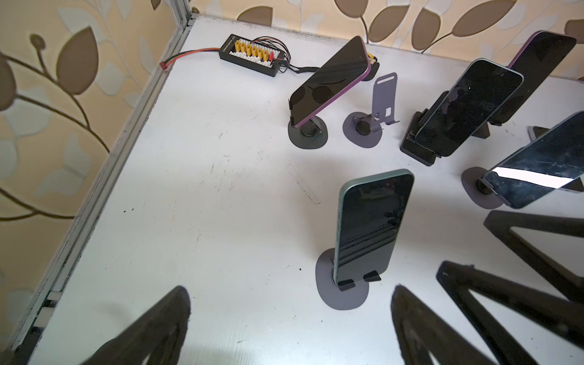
[request] If someone accidentally deleted half the image and the dark phone at (483, 88) survived, which half went, right or left?
[reply] left
[request] Where would you grab the dark phone at (483, 88), its left or right side, to pull it in toward the middle of the image?
[reply] left
